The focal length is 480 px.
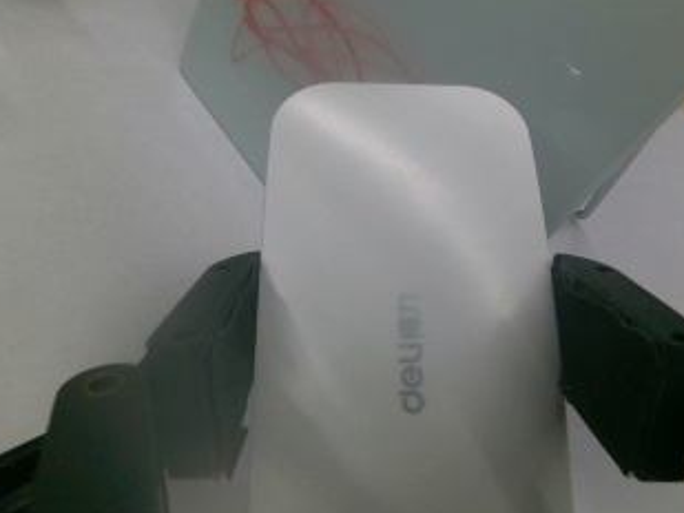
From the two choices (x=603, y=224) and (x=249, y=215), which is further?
(x=603, y=224)

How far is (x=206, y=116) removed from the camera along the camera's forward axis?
0.851 feet

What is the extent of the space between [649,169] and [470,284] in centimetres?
28.8

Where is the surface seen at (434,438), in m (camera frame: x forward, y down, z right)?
(0.079, 0.030, 0.016)

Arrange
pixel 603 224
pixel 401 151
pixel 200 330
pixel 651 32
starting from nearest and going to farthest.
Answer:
pixel 200 330
pixel 401 151
pixel 651 32
pixel 603 224

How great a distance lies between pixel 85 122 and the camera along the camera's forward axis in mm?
241

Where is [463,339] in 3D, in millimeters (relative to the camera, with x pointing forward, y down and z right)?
(80, 14, 20)

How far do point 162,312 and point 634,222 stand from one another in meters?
0.255

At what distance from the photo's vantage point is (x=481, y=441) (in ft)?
0.262

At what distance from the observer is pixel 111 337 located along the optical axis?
180mm

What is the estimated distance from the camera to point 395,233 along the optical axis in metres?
0.085

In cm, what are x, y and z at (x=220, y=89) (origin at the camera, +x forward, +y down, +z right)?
(25.1, -8.7, -6.3)

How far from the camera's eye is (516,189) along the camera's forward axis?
3.55 inches

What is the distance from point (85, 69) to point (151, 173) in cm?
8.6

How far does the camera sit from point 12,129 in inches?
9.05

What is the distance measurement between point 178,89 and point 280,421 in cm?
23.6

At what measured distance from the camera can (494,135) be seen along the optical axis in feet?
0.312

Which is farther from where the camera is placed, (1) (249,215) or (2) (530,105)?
(1) (249,215)

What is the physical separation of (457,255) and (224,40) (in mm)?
208

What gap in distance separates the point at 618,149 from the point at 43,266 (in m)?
0.206

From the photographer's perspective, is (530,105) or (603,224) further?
(603,224)

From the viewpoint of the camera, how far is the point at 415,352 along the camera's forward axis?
0.260 ft

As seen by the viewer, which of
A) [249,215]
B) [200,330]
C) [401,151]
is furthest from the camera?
[249,215]
